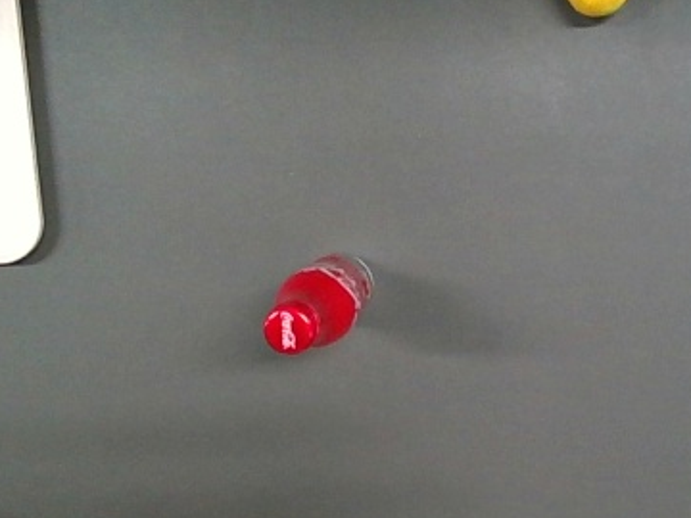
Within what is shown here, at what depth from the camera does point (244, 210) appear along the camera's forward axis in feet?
1.973

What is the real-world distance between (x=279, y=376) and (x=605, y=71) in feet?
1.152

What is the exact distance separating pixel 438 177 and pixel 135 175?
236mm

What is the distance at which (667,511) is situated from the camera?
1.899 ft

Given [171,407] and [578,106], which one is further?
[171,407]

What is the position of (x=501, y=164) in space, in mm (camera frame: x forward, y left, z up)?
(571, -121, 74)

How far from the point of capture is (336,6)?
1.893ft

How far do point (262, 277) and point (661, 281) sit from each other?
0.318m

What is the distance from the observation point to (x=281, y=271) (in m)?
0.603

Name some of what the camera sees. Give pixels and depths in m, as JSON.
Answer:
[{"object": "red bottle", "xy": [313, 307], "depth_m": 0.435}]

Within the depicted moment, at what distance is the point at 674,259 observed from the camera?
1.837ft

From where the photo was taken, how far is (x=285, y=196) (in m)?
0.596

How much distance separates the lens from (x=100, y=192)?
615 mm

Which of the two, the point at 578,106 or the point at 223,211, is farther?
the point at 223,211

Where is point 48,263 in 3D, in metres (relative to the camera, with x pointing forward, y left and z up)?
(0.626, 0.233, -0.006)

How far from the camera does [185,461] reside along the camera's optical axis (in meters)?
0.628

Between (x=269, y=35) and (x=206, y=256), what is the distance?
176 mm
